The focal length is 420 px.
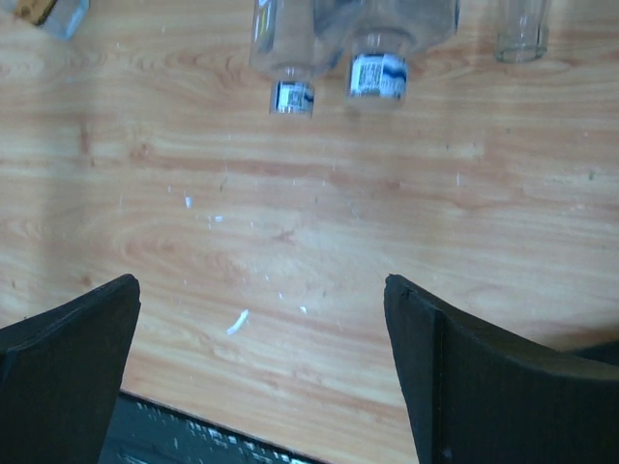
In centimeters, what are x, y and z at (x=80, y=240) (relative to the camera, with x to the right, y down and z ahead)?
(-27.7, 1.0, 48.1)

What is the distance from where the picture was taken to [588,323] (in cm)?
32.4

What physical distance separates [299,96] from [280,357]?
241 millimetres

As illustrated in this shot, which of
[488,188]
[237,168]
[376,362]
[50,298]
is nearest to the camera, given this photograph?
[488,188]

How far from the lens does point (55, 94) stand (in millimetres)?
493

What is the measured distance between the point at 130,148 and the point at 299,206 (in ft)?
0.71

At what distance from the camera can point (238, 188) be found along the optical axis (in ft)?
1.36

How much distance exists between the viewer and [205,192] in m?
0.43

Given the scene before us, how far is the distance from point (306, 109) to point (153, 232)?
0.23m

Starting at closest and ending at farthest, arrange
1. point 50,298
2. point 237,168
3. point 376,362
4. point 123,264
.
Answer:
point 376,362 < point 237,168 < point 123,264 < point 50,298

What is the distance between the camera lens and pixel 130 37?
17.92 inches

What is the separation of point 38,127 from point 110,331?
0.51 metres

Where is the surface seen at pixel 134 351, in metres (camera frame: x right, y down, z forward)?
(-0.198, 0.136, 0.457)

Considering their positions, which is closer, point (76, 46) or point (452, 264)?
point (452, 264)

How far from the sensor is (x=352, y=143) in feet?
1.24

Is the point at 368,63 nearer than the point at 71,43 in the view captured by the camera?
Yes

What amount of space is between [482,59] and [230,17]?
243mm

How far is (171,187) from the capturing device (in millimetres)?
439

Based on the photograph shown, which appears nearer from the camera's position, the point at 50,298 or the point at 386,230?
the point at 386,230

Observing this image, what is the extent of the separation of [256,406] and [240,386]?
0.03 meters

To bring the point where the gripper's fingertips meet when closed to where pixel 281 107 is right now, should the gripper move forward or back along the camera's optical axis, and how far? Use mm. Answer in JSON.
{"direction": "forward", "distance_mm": 162}

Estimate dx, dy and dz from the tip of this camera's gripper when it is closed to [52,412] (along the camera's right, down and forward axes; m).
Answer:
(-0.039, 0.021, -0.061)

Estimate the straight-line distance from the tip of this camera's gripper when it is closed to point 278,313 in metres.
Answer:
0.26

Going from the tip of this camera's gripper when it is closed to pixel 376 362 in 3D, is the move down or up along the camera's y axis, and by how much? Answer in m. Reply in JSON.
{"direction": "down", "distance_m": 0.096}

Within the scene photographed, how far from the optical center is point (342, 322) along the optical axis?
382mm

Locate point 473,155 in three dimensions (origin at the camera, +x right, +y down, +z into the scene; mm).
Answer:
(132, -62, 347)

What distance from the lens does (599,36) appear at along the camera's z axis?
320 millimetres
